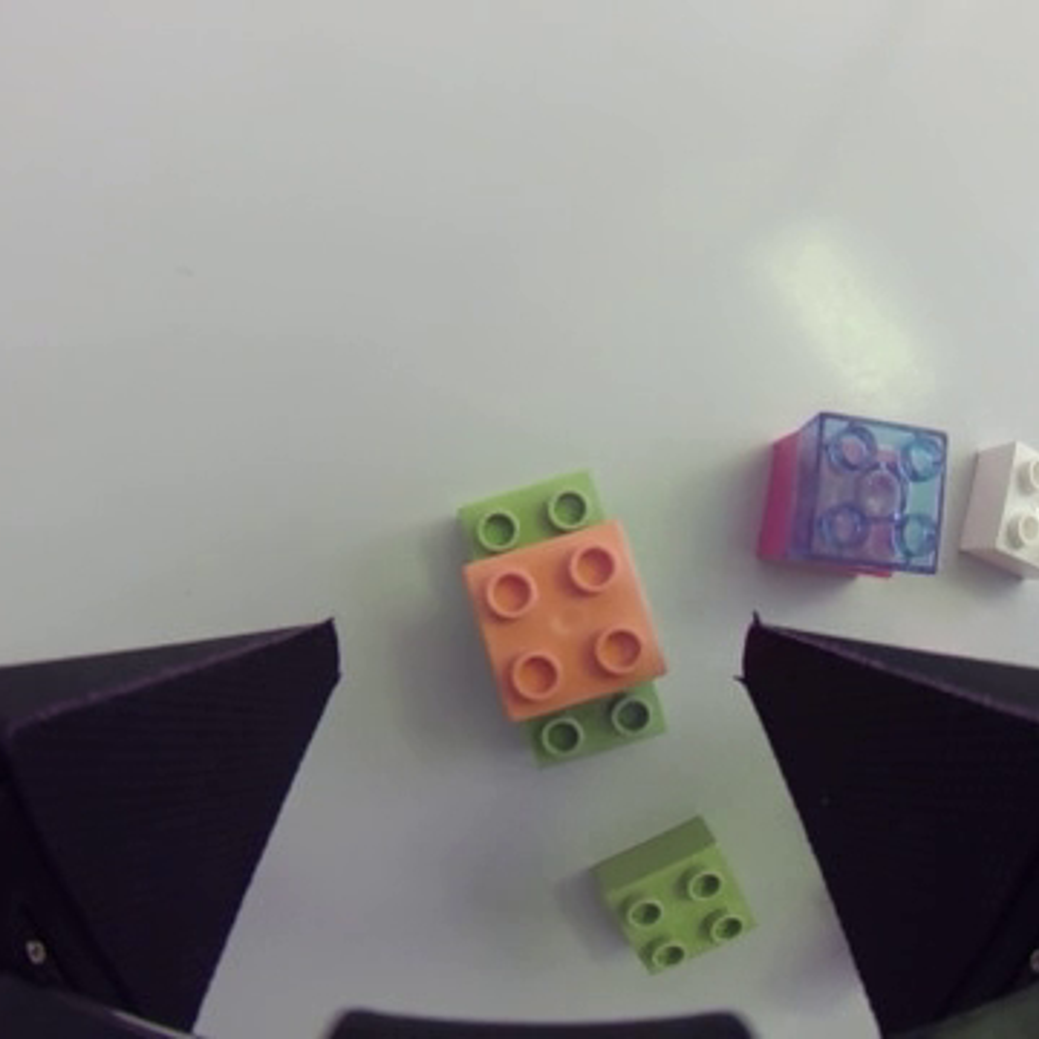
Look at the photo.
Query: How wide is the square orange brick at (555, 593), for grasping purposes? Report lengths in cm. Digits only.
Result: 3.2
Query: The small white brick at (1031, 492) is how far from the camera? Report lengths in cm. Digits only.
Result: 14.2
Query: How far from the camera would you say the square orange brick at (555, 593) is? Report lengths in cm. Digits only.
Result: 12.5
